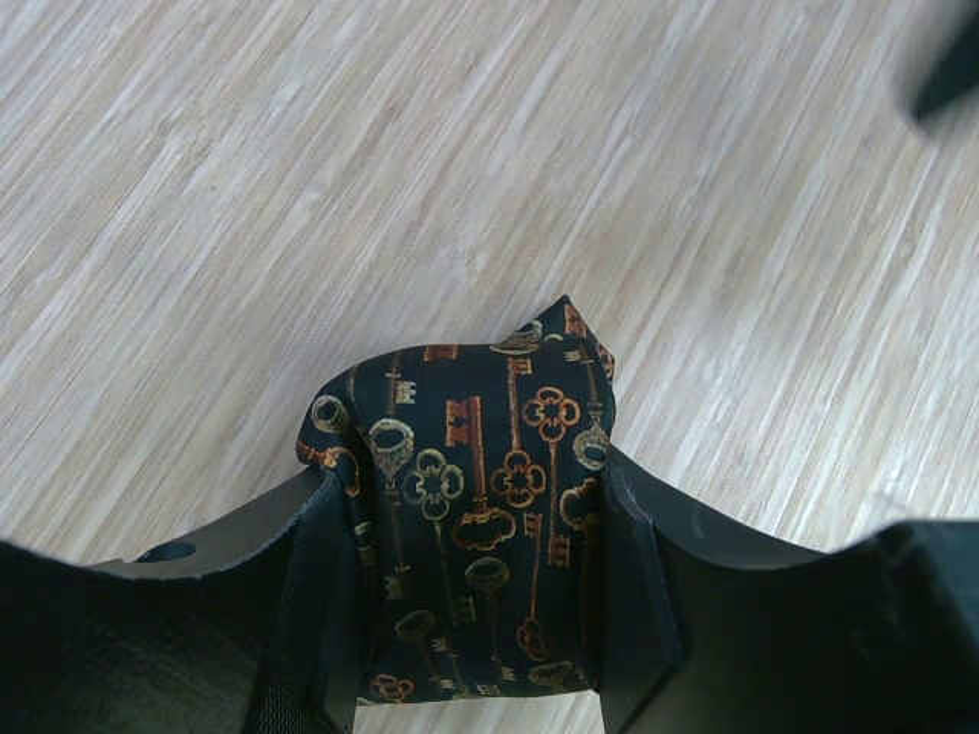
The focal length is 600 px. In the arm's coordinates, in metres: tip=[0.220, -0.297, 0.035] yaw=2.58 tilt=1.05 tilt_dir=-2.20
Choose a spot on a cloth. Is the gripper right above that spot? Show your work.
Cloth: pixel (464, 450)
Going straight down, the gripper lands at: (477, 443)
Error right in the picture ~ -0.006 m
Error up in the picture ~ -0.003 m
Picture right, in the arm's axes = (cos(yaw), sin(yaw)) = (cos(2.58), sin(2.58)) = (-0.846, 0.533)
Picture up, in the arm's axes = (-sin(yaw), cos(yaw)) = (-0.533, -0.846)
Move = error right * picture right + error up * picture up = -0.006 * (-0.846, 0.533) + (-0.003) * (-0.533, -0.846) = (0.007, -0.001) m
Goal = tip + move = (0.220, -0.297) + (0.007, -0.001) = (0.227, -0.298) m
Distance to move = sqrt(0.007**2 + (-0.001)**2) = 0.007 m
Lined up (within 0.02 m)? 0.007 < 0.02, so yes
